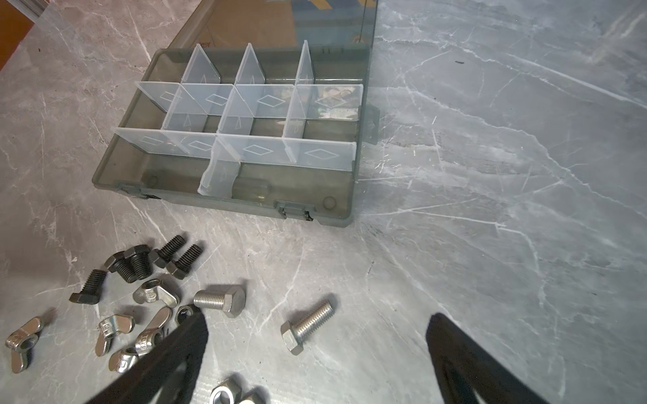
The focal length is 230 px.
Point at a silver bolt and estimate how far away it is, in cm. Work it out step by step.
Pixel: (293, 333)
Edges: (284, 342), (332, 315)
Size in the image = √((332 - 284)² + (342 - 315)²) = 55 px
Physical size ≈ 4.7 cm
Distance = focal length · physical size / size in the image = 230 · 4.7 / 55 = 19.7 cm
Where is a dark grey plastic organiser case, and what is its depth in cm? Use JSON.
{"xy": [304, 192], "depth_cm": 26.3}
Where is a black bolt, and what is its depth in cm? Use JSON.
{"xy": [86, 296], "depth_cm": 25.0}
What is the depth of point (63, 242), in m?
0.298
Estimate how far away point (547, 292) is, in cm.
19.7
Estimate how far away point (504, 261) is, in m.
0.210
